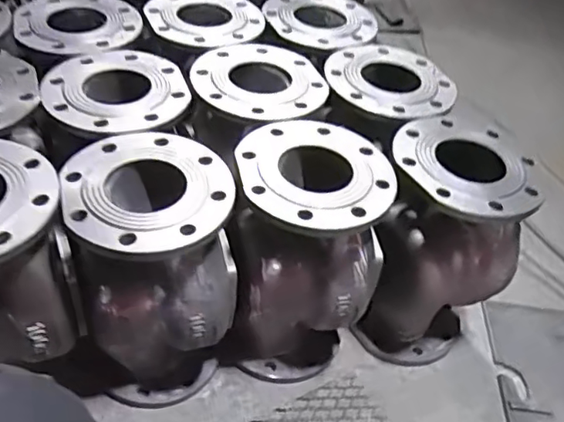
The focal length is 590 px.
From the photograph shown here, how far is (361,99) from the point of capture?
0.919 meters

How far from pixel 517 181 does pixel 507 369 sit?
38.5 cm

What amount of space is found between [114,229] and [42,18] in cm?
46.2

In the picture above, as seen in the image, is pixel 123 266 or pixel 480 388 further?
pixel 480 388

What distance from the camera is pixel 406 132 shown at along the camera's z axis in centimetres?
86.6

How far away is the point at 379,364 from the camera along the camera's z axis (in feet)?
3.259

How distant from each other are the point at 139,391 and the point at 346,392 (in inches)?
13.04

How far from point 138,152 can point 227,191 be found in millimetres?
134

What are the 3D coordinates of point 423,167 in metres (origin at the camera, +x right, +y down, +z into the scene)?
(0.195, -0.059, 0.822)

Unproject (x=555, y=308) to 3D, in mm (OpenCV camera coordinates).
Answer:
(529, 191, 1163)

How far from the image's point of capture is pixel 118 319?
0.756m

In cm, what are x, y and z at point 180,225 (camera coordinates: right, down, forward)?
(-11.6, 1.7, 67.1)

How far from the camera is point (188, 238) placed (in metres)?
0.669

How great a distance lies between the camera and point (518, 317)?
1.103 m

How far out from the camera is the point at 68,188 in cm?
68.8

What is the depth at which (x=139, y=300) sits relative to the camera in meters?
0.749

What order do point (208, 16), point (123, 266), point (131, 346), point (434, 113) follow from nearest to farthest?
point (123, 266)
point (131, 346)
point (434, 113)
point (208, 16)

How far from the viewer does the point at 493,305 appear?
3.642 feet

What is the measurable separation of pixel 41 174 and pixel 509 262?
669 millimetres

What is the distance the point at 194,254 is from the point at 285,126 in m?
0.257

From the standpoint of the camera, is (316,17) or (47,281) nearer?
(47,281)

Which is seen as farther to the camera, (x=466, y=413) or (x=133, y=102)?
(x=466, y=413)

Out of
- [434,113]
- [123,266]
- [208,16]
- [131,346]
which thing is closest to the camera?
[123,266]
